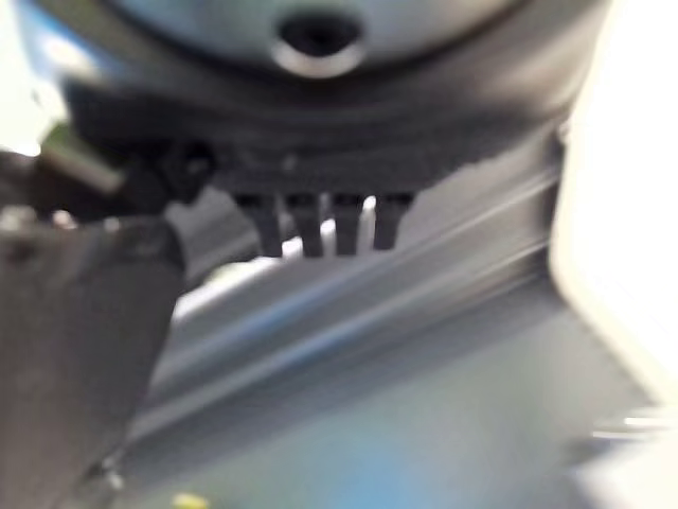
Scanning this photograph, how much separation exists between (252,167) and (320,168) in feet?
0.046

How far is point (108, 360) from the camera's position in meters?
0.062

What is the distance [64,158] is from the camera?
55mm

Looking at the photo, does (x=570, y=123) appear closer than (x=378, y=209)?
No

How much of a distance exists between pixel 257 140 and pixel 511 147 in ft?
0.161

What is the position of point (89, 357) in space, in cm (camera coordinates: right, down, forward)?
(-4.5, 1.7, 5.8)

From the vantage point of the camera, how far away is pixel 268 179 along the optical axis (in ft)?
0.236

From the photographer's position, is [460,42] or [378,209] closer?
[460,42]

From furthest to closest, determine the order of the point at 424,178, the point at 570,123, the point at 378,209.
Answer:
1. the point at 570,123
2. the point at 378,209
3. the point at 424,178

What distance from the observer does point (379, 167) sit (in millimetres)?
67

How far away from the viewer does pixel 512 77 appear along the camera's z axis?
52 millimetres

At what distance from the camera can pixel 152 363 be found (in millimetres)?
71

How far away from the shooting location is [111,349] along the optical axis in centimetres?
6.2

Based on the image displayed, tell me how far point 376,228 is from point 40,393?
91mm

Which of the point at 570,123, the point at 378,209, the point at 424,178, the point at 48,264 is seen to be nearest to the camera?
the point at 48,264

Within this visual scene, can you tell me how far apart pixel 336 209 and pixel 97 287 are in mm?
63

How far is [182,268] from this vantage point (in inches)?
2.76

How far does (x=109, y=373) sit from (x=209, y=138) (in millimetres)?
49

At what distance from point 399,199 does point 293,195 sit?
3.1 cm

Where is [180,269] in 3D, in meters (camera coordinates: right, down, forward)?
(-0.034, 0.001, 0.069)

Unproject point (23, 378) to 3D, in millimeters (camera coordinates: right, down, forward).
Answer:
(-49, 18, 49)

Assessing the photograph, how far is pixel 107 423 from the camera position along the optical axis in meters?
0.067
